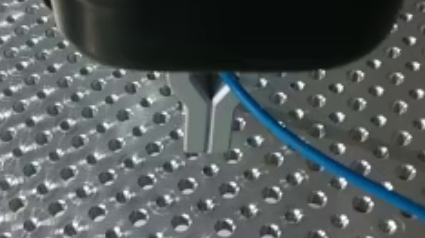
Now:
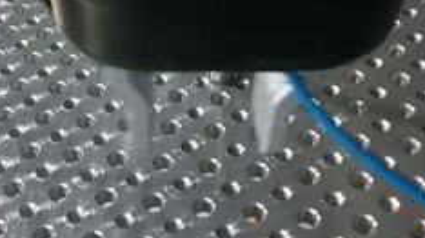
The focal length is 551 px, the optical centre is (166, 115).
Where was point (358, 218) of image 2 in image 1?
[312, 233]
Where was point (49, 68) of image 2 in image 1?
[48, 89]
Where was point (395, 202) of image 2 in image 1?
[343, 219]
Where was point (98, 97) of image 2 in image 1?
[91, 118]
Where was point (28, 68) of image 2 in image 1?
[28, 89]
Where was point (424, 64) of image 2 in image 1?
[380, 89]
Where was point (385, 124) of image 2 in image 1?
[341, 147]
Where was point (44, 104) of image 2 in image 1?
[43, 125]
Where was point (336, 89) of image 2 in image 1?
[301, 113]
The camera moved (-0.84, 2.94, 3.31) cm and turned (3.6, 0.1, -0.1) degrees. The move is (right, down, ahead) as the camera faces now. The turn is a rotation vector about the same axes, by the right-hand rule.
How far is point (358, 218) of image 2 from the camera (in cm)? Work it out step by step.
Match in image 1: (312, 233)
Lens distortion: small
With the camera's turn undone = (312, 233) rotated by (-3.6, -0.1, 0.1) degrees = (313, 270)
Disparity in y = 270 - 218 = 52 px
Pixels from centre = 270 - 115 = 155 px
Depth = (focal length * move down - pixels from centre * move ahead) / disparity = (551 * 2.94 - 155 * 3.31) / 52 = (1619.94 - 513.05) / 52 = 1106.89 / 52 = 21.3 cm
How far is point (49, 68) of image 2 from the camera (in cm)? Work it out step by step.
Match in image 1: (48, 89)
Lens distortion: small
With the camera's turn undone = (48, 89) rotated by (-3.6, -0.1, 0.1) degrees = (47, 123)
Disparity in y = 123 - 68 = 55 px
Pixels from centre = 123 - 115 = 8 px
Depth = (focal length * move down - pixels from centre * move ahead) / disparity = (551 * 2.94 - 8 * 3.31) / 55 = (1619.94 - 26.48) / 55 = 1593.46 / 55 = 29.0 cm
